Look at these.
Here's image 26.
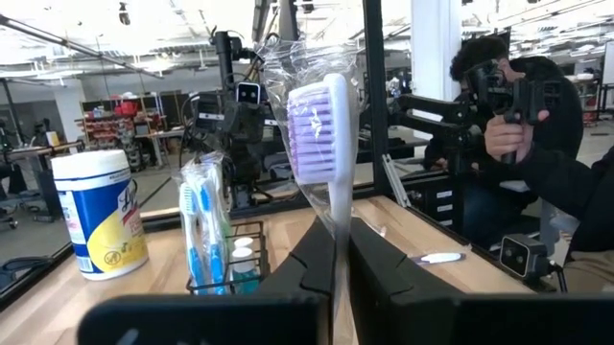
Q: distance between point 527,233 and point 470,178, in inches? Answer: 25.0
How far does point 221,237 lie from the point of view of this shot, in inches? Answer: 12.2
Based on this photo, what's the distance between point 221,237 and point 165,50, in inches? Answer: 194.6
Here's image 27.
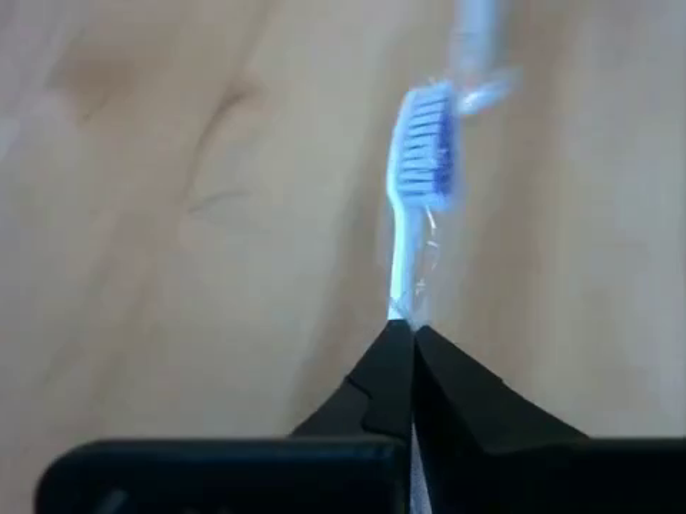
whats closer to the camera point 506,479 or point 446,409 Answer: point 506,479
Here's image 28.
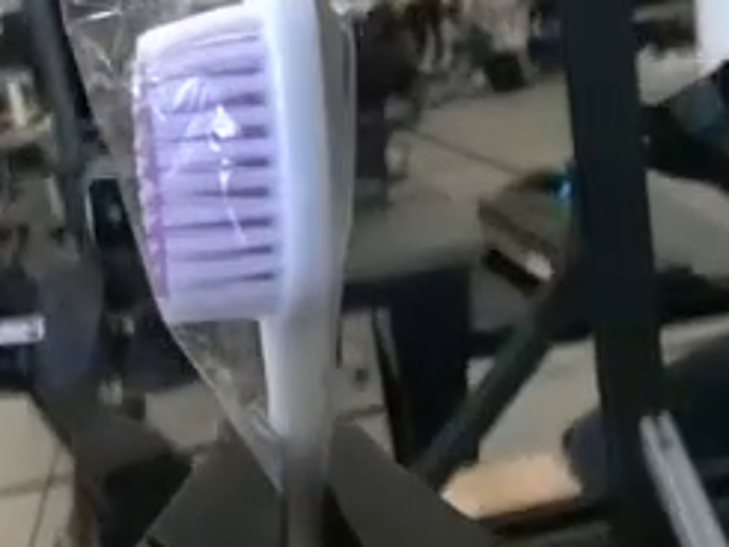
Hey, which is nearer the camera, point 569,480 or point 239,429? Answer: point 239,429
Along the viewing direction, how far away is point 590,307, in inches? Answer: 26.4
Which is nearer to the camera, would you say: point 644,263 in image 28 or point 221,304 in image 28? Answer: point 221,304 in image 28
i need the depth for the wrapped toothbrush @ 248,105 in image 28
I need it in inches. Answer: 3.4
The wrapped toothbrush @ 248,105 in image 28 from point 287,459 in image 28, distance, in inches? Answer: 1.3
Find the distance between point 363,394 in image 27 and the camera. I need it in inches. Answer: 2.8
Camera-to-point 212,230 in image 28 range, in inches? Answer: 3.4
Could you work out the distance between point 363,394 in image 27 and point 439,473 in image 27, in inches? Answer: 0.9
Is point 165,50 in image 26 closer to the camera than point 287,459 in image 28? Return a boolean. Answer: false
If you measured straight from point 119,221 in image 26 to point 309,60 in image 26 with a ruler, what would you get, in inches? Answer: 21.5
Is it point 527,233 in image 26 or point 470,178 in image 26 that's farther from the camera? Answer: point 527,233 in image 26
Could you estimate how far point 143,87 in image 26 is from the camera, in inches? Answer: 178.1
